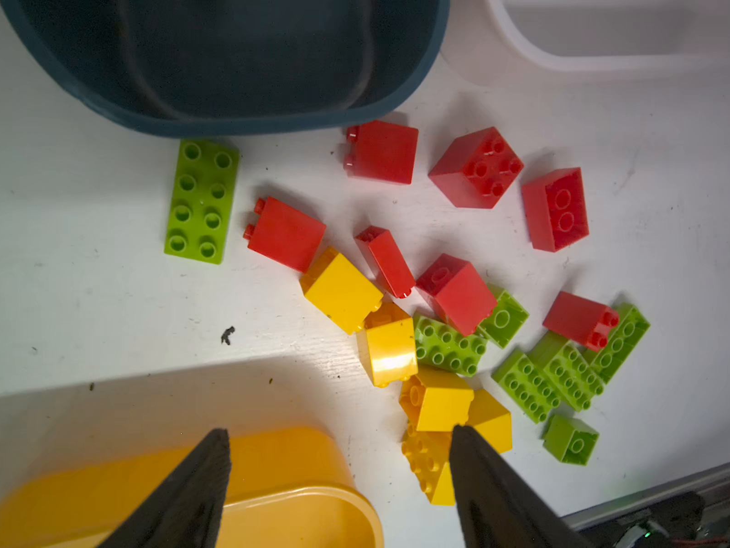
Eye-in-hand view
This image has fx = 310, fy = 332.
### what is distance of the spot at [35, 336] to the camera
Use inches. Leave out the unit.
6.4

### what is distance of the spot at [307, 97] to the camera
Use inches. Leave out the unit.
7.1

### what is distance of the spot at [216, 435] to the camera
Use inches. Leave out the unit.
3.4

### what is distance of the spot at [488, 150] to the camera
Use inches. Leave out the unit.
7.2

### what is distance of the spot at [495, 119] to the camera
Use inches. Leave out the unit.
8.8

